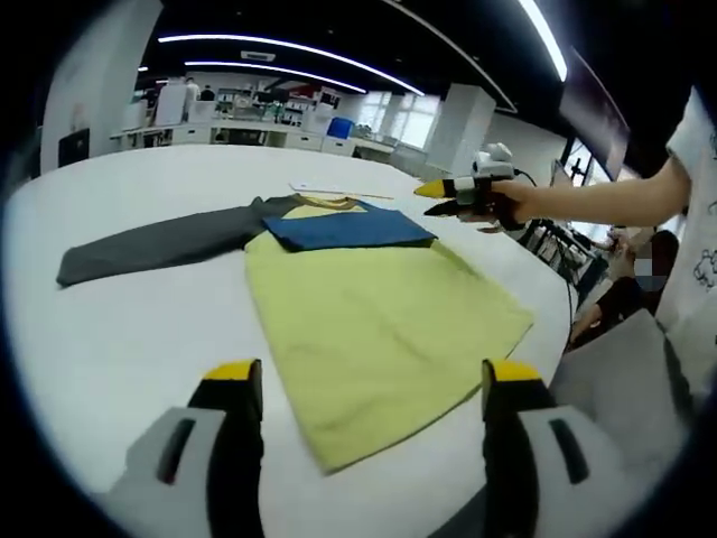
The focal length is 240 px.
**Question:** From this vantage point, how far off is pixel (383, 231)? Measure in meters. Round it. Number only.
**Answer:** 0.43

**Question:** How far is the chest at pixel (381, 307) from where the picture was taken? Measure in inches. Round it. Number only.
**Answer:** 10

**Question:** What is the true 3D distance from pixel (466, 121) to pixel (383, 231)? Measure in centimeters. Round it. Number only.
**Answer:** 435

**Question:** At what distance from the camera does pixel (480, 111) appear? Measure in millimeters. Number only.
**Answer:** 3416

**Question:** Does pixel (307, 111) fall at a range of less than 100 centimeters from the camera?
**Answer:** Nope.

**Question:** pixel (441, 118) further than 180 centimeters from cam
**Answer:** Yep.

